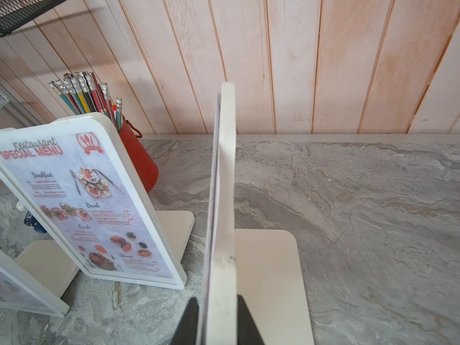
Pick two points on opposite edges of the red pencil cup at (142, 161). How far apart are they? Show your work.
True size ≈ 11.1 cm
Edge pixels: (125, 124), (154, 184)
Size in pixels = sqrt((154 - 125)^2 + (184 - 124)^2) = 67 px
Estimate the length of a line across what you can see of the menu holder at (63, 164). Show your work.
True size ≈ 22.5 cm
Edge pixels: (34, 126), (177, 289)
Size in pixels = sqrt((177 - 34)^2 + (289 - 126)^2) = 217 px
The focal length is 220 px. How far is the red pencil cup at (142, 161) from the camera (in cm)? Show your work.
Distance from the camera = focal length * true size / size in pixels = 220 * 11.1 / 67 = 36.4 cm
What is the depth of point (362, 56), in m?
0.289
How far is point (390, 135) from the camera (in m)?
0.342
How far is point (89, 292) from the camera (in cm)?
32.9
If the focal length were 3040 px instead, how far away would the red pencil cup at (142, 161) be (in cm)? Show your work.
Distance from the camera = focal length * true size / size in pixels = 3040 * 11.1 / 67 = 503.6 cm
